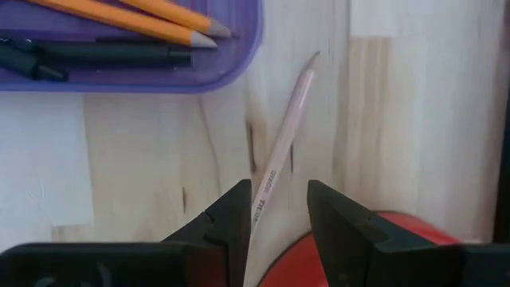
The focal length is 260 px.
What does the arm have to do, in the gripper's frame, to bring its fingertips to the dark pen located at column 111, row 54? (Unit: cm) 7.4 centimetres to the left, 5.3 centimetres up, 2.3 centimetres forward
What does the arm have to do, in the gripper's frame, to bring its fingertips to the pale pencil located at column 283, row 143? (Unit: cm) 0.3 centimetres to the right, 0.9 centimetres up, 3.2 centimetres forward
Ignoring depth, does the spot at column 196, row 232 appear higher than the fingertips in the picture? no
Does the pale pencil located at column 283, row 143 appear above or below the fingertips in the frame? above
